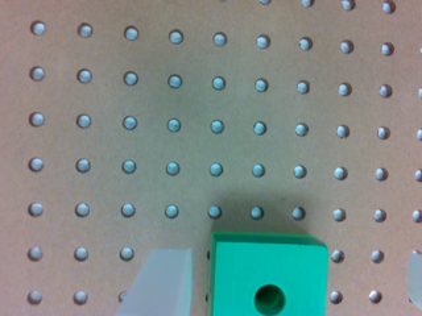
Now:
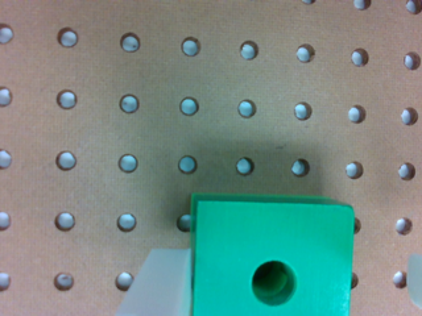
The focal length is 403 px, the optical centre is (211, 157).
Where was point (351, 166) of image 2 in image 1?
[337, 211]
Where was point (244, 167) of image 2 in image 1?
[256, 213]
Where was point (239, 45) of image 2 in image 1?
[252, 124]
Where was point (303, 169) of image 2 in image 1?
[301, 214]
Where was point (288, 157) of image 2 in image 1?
[289, 206]
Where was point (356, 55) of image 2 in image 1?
[340, 130]
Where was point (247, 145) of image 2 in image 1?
[258, 197]
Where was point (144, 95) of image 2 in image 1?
[183, 162]
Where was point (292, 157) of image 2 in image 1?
[292, 205]
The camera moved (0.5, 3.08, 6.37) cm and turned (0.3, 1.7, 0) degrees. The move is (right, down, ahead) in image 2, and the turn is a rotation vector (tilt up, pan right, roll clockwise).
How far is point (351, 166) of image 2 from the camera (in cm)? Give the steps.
In image 1: (337, 211)
Lens distortion: small
With the camera's turn undone = (337, 211) rotated by (-0.3, -1.7, 0) degrees = (324, 213)
Disparity in y = 213 - 166 = 47 px
Pixels from centre = 213 - 157 = 56 px
Depth = (focal length * move down - pixels from centre * move ahead) / disparity = (403 * 3.08 - 56 * 6.37) / 47 = (1241.24 - 356.72) / 47 = 884.52 / 47 = 18.8 cm
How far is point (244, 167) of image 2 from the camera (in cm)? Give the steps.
In image 1: (256, 213)
Lens distortion: small
With the camera's turn undone = (256, 213) rotated by (-0.3, -1.7, 0) degrees = (244, 215)
Disparity in y = 215 - 167 = 48 px
Pixels from centre = 215 - 157 = 58 px
Depth = (focal length * move down - pixels from centre * move ahead) / disparity = (403 * 3.08 - 58 * 6.37) / 48 = (1241.24 - 369.46) / 48 = 871.78 / 48 = 18.2 cm
